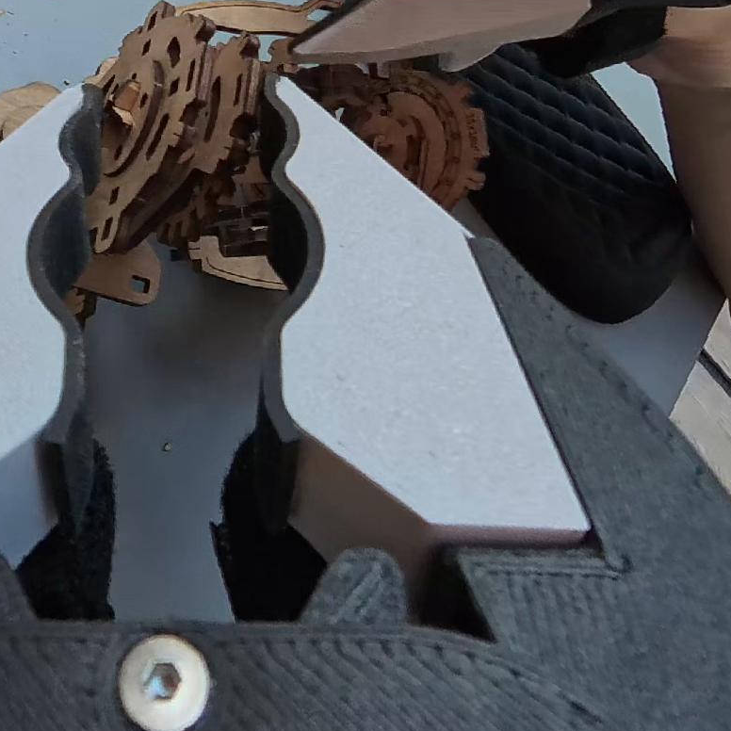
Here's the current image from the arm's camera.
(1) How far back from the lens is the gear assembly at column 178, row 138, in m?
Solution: 0.129m.
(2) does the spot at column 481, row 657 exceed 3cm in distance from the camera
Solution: Yep.
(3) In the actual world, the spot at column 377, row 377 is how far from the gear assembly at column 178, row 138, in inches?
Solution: 2.8in.
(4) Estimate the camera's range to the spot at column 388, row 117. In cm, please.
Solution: 17.6cm.
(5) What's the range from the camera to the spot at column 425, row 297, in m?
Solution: 0.090m.
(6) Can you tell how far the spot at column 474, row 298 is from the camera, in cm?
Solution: 9.2cm.
